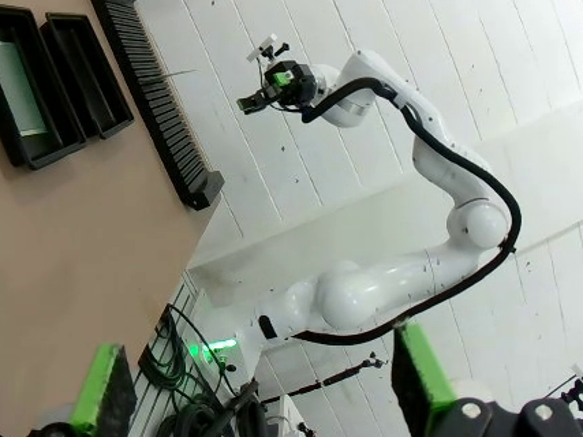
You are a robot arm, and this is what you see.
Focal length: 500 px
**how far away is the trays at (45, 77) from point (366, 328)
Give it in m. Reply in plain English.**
Point (366, 328) and the trays at (45, 77) sit about 0.79 m from each other.

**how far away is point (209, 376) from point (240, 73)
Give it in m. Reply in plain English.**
Point (240, 73) and point (209, 376) sit about 1.38 m from each other.

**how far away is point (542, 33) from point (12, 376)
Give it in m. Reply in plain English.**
Point (12, 376) and point (542, 33) sit about 2.25 m from each other.

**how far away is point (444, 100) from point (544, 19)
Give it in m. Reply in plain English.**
Point (544, 19) and point (444, 100) sit about 0.61 m from each other.

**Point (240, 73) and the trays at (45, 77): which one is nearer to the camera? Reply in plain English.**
Depth-wise, of point (240, 73) and the trays at (45, 77), the nearer is the trays at (45, 77).

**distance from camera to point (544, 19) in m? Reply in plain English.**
Seen from the camera, point (544, 19) lies at a depth of 1.86 m.

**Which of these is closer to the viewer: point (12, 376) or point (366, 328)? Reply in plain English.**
Comparing point (12, 376) with point (366, 328), the nearer to the camera is point (12, 376).

